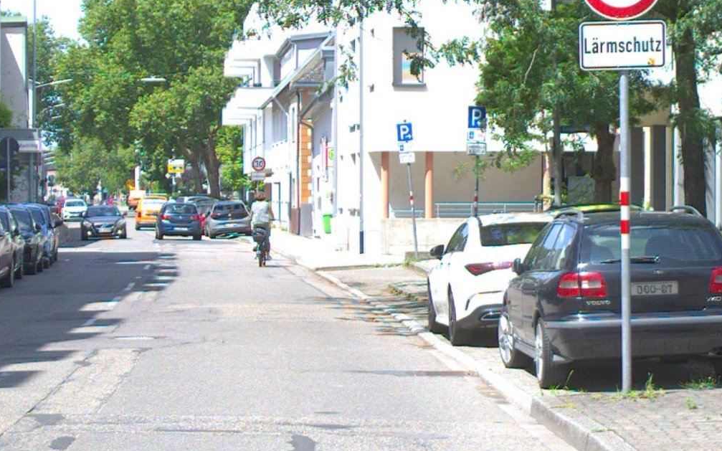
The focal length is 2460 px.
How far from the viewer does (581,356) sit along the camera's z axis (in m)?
19.6

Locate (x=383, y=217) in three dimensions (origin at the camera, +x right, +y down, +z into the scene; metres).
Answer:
(0.61, -0.21, 65.40)

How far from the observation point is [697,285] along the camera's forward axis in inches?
761

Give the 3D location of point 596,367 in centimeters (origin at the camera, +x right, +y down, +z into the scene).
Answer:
(193, 115, 2010)

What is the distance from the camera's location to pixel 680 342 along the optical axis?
19.3m

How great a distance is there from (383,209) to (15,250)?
24304 millimetres

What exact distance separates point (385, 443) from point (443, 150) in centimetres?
4954

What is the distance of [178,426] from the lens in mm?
16530

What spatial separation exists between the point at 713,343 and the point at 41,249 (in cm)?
2748

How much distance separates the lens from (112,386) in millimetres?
19998

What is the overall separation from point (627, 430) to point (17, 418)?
4.46 meters

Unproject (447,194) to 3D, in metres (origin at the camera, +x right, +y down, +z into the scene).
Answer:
(2.28, -0.82, 65.05)

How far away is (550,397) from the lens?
19.4 metres

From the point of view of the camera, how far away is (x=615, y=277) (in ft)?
63.3

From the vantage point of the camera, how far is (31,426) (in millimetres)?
16523

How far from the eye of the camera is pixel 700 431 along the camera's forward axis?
15.2 m
